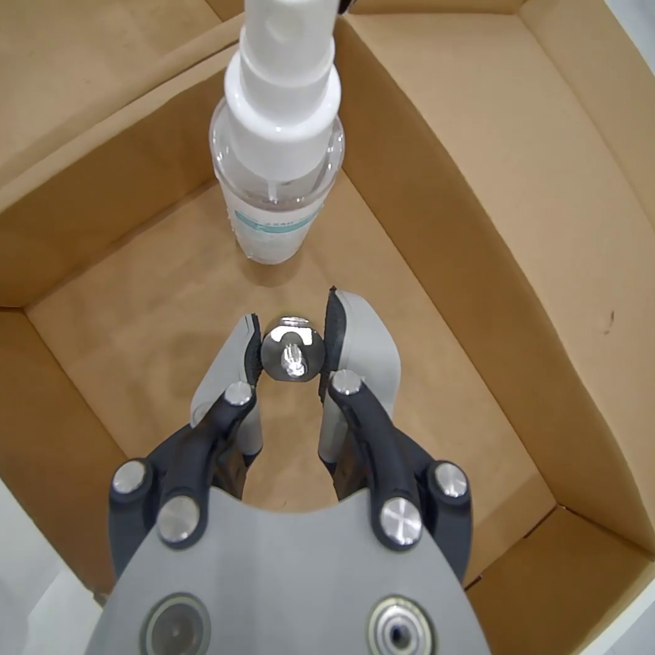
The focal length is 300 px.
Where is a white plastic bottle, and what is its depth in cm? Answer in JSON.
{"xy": [276, 135], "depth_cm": 6.4}
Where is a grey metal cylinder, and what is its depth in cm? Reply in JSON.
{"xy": [284, 340], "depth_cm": 11.1}
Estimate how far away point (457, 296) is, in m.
0.16
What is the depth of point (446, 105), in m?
0.13
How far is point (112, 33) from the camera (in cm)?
17.1
